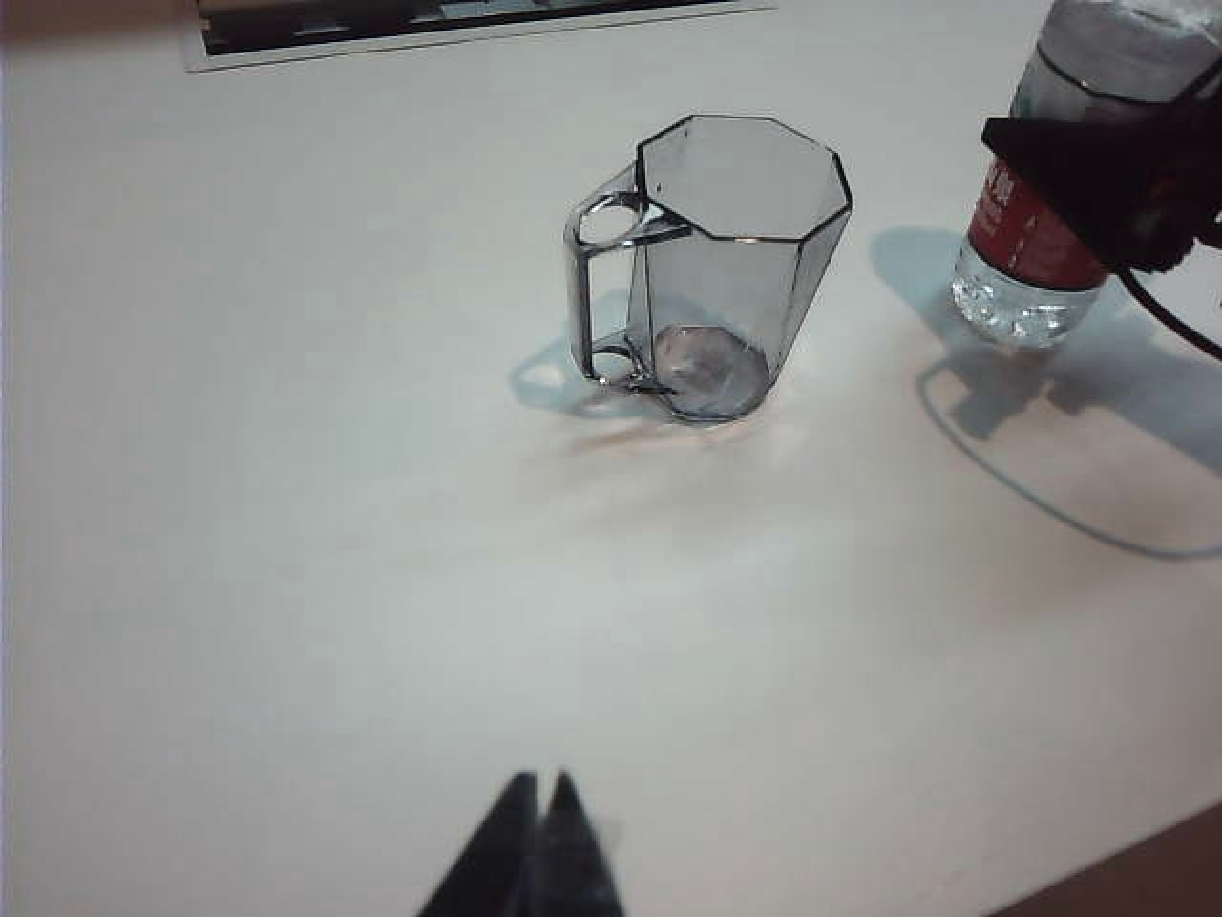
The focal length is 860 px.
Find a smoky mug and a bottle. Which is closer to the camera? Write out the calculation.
Smoky mug: pixel (736, 268), depth ≈ 30.8 cm
Bottle: pixel (1022, 230), depth ≈ 37.3 cm
Depths: 30.8 < 37.3
Answer: smoky mug
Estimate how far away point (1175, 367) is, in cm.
42.6
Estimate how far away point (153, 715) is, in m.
0.282
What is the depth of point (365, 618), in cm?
30.9
